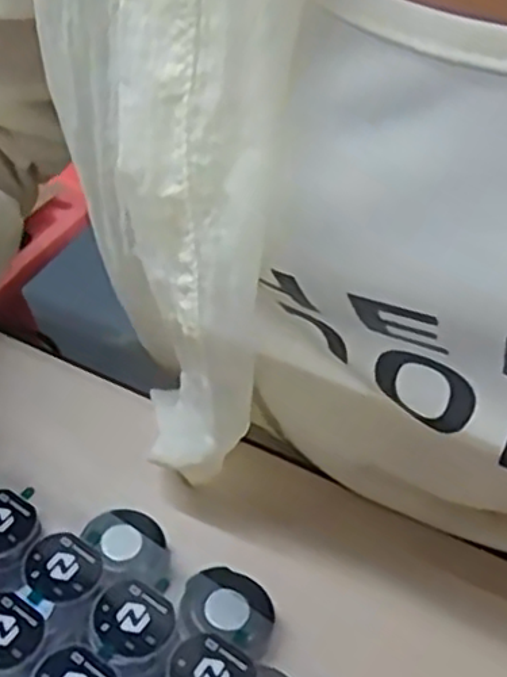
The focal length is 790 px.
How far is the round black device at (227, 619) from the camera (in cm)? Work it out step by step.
Endpoints: (185, 587), (274, 627)
Real size ≈ 3.0 cm
Size in pixels = √((274 − 185)² + (627 − 587)²) = 98 px
Distance = focal length × real size ÷ size in pixels = 790 × 3.0 ÷ 98 = 24.2 cm
